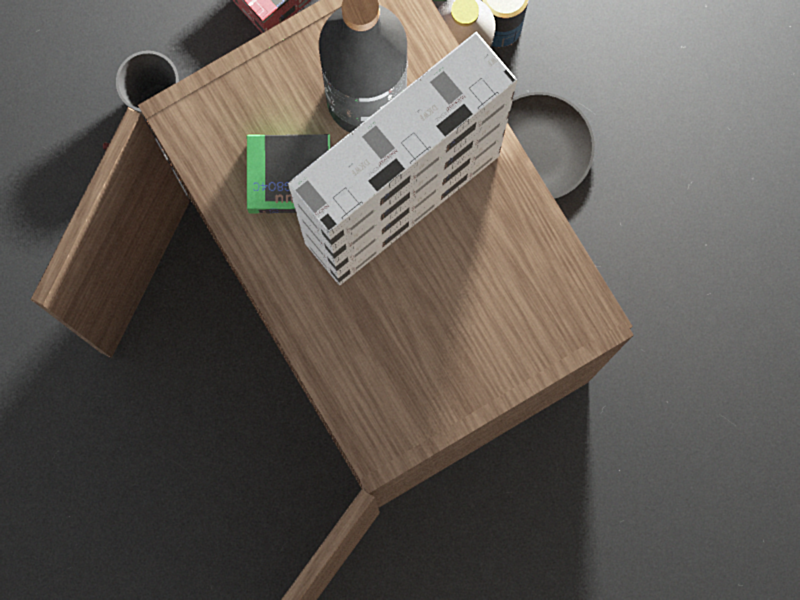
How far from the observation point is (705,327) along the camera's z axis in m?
2.31

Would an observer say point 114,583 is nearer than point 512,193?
No

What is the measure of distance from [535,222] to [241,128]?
290 millimetres

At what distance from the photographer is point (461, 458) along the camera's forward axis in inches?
90.17

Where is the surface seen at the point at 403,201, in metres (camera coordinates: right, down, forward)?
(0.003, -0.084, 1.710)

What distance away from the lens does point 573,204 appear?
2331mm

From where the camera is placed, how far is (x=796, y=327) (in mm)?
2311

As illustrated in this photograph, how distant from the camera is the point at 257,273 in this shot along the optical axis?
1.87 m

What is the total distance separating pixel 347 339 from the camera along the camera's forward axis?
1.86 metres

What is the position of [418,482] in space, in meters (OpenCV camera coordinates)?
(0.021, 0.205, 2.248)

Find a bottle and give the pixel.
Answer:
(362,61)

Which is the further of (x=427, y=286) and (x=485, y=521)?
(x=485, y=521)

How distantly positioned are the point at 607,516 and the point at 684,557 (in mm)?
98

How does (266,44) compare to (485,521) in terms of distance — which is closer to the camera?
(266,44)

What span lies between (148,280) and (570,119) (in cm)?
52.3

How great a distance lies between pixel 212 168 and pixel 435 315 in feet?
0.82

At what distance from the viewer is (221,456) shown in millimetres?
2291

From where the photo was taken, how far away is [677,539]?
227.8 centimetres
